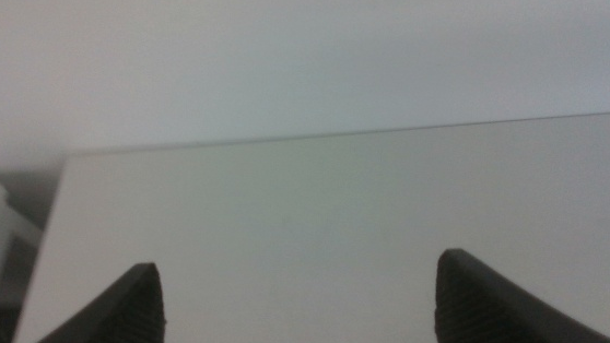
A straight line from the surface at x=132, y=232 to the surface at x=40, y=208 would be 269 millimeters long.
From where the picture was taken, the surface at x=528, y=244 is about 533 millimeters away.
Along the camera's viewing axis, the surface at x=347, y=40 is 508 millimeters out.
The range from the camera to the surface at x=40, y=208 is 756 millimeters.
Along the camera's viewing axis, the surface at x=280, y=237 is 558 millimeters out.
The surface at x=132, y=232 is at a depth of 581 millimeters.
From the lens, the surface at x=102, y=262 is about 563 millimeters away.
